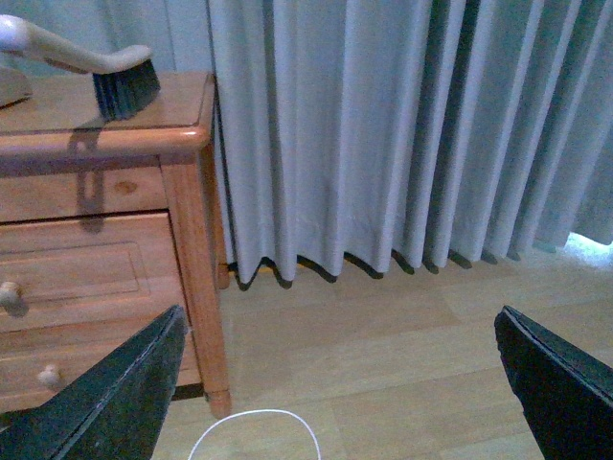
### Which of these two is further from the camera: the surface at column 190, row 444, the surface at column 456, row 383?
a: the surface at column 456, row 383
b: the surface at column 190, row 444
a

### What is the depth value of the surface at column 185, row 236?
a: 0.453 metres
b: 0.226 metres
a

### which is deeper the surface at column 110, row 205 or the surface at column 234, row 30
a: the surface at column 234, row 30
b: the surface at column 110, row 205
a

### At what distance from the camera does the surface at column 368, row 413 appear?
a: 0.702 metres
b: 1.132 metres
a

